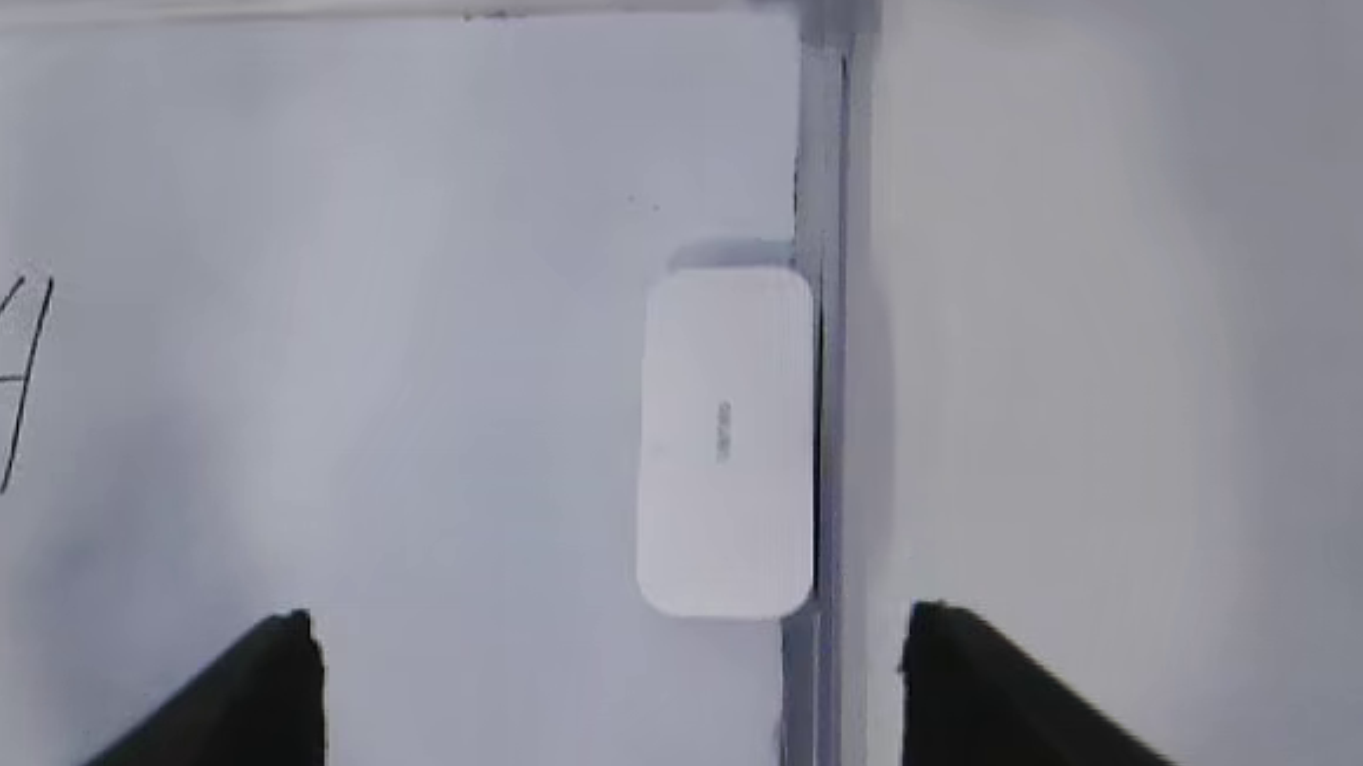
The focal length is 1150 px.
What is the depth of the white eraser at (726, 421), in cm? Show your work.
Real size ≈ 12.9 cm
Opposite edges: (724, 616), (729, 268)
Size in the image = √((729 - 724)² + (616 - 268)²) = 348 px
Distance = focal length · real size / size in the image = 1150 · 12.9 / 348 = 42.6 cm
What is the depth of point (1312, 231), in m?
0.431
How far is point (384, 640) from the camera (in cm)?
44.8
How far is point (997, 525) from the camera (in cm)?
42.6
